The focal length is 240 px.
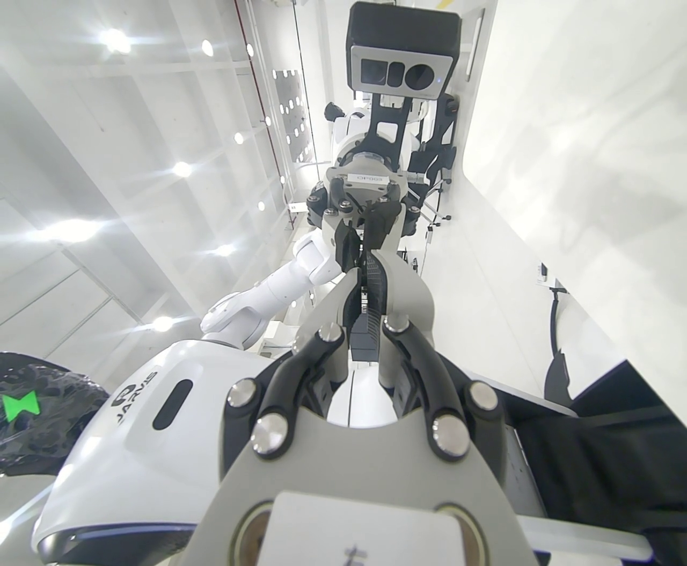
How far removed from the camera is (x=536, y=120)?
33.2 centimetres

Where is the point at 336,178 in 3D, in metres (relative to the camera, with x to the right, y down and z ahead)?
(-0.021, -0.066, 0.183)

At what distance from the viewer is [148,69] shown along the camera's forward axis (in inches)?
157.97

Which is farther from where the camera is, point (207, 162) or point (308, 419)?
point (207, 162)

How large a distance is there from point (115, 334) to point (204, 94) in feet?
16.021

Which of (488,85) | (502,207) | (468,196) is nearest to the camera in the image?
(502,207)

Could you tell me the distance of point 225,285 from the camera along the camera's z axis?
225.52 inches

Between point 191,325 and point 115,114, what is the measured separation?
390.5cm

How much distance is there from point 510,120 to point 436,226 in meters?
3.105

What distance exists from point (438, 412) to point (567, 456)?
2.218 feet

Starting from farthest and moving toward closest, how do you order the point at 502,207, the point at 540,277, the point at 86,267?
the point at 86,267 > the point at 540,277 > the point at 502,207

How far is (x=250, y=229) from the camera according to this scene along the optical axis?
251.58 inches

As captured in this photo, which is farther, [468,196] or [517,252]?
[468,196]

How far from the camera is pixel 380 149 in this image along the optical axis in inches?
9.14

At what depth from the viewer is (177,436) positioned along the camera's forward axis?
335mm

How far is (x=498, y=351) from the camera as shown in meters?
1.717

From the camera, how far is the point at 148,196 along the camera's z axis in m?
4.178

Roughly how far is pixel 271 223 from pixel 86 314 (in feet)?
13.917

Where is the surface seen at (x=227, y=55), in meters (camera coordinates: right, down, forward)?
(-3.075, -4.701, 5.376)

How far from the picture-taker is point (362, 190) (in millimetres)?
192

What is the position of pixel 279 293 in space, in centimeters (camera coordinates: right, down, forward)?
(-19.8, 6.8, 56.2)

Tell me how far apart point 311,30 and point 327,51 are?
1.664ft
